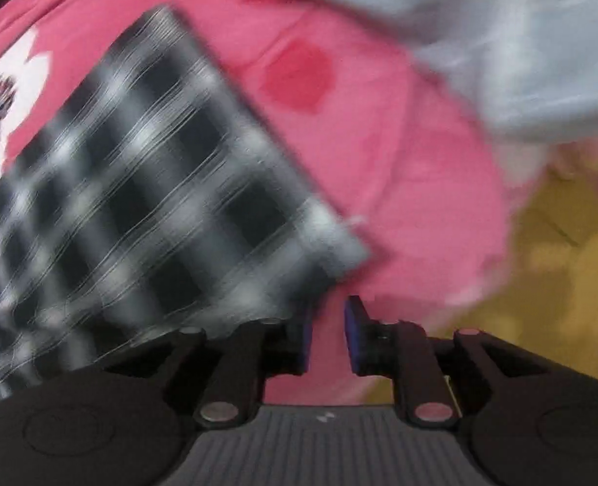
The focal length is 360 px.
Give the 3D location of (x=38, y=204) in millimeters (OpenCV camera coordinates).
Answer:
(-204, -27, 232)

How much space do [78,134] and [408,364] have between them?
272 mm

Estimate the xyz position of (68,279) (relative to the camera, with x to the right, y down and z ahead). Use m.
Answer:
(-0.162, 0.027, 0.219)

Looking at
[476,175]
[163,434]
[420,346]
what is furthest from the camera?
[476,175]

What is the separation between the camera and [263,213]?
0.646ft

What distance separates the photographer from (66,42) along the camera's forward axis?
0.904 feet

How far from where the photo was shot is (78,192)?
22.6 centimetres

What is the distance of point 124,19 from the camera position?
25.4cm

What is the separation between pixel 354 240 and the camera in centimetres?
18.5

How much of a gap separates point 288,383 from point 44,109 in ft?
1.03

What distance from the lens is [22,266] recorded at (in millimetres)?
228

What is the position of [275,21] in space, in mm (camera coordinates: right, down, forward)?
(-18, -150, 217)

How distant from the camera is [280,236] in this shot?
193 mm

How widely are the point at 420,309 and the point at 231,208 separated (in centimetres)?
11.6

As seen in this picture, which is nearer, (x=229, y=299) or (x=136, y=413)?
(x=136, y=413)

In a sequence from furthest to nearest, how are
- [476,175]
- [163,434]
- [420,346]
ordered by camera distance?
[476,175] > [420,346] > [163,434]

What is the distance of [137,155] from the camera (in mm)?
219

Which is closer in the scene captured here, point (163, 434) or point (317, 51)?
point (163, 434)

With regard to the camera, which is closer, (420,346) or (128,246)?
(420,346)

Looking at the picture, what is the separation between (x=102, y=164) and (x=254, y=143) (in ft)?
0.37

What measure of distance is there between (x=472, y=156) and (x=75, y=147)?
271 mm

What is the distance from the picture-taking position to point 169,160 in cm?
21.3

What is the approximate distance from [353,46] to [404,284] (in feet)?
0.48
